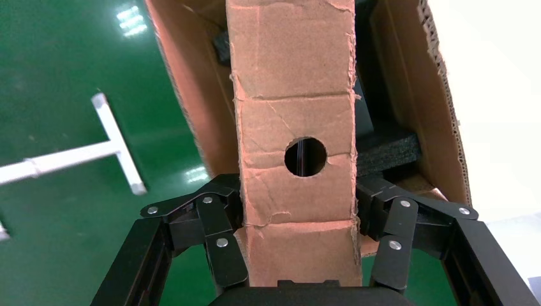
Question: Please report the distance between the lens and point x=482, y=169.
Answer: I'd estimate 47.9 centimetres.

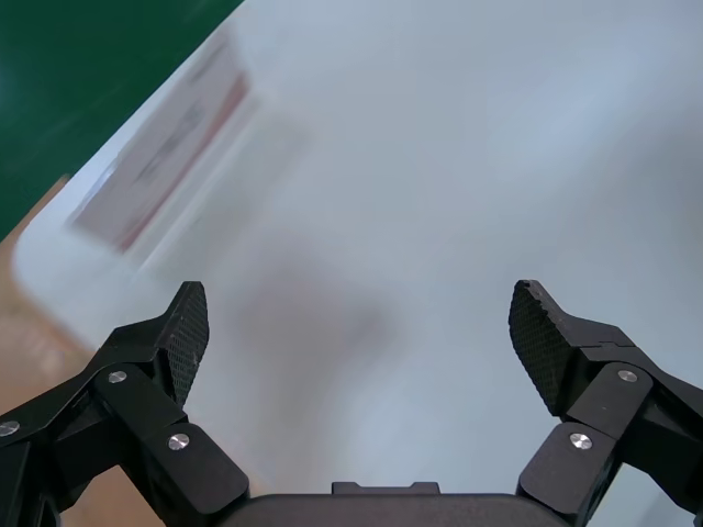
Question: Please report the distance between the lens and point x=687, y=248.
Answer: I'd estimate 46.2 centimetres.

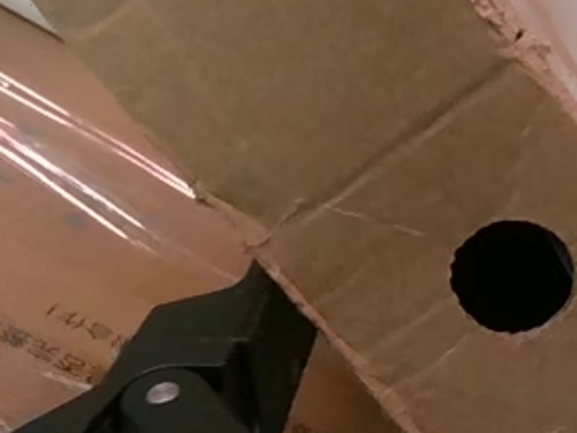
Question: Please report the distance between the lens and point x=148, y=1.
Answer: I'd estimate 12.9 centimetres.

